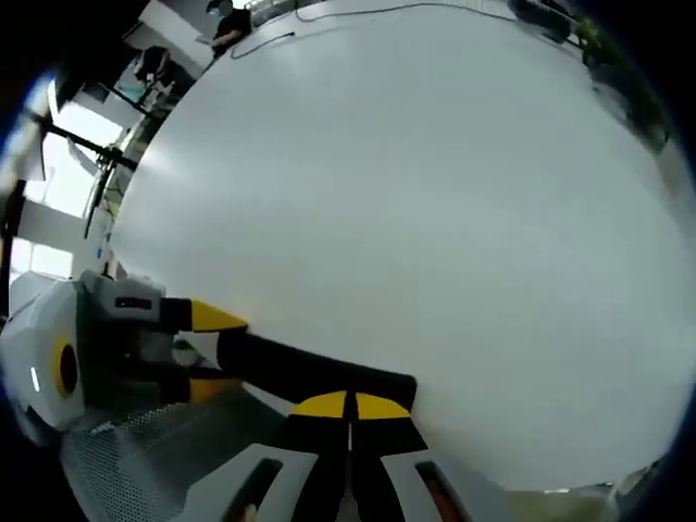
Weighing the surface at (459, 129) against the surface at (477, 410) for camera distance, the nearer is the surface at (477, 410).
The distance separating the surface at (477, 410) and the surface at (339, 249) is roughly 13.9cm.
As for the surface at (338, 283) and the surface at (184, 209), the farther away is the surface at (184, 209).
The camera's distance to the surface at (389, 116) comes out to 15.9cm.
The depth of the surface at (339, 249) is 15.3cm.
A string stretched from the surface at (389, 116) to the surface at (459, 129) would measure 6.1cm.
